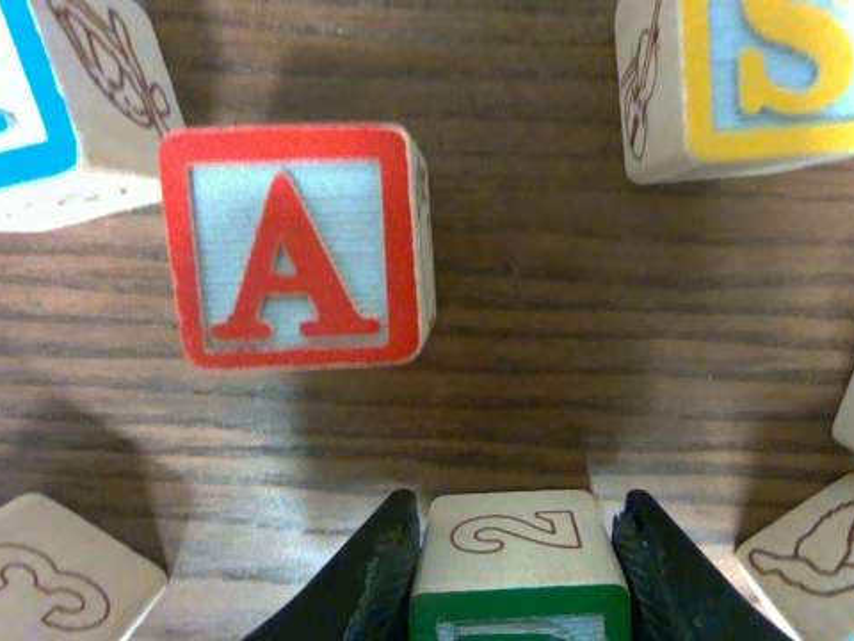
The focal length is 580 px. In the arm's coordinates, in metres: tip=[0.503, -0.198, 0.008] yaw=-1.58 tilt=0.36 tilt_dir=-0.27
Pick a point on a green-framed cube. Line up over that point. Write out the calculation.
Green-framed cube: at (516, 552)
Going straight down, the gripper lands at: (505, 525)
Gap right in the image ≈ 0.000 m
Gap up in the image ≈ 0.003 m
Image right, in the arm's axes = (cos(yaw), sin(yaw)) = (cos(-1.58), sin(-1.58)) = (-0.009, -1.000)
Image up, in the arm's axes = (-sin(yaw), cos(yaw)) = (1.000, -0.009)
Move = gap right × image right + gap up × image up = 0.000 × (-0.009, -1.000) + 0.003 × (1.000, -0.009) = (0.003, 0.000) m
New position = tip + move = (0.503, -0.198) + (0.003, 0.000) = (0.506, -0.198) m
Length of the move = √(0.003² + 0.000²) = 0.003 m
Lined up to begin with (within 0.02 m)? 0.003 < 0.02, so yes
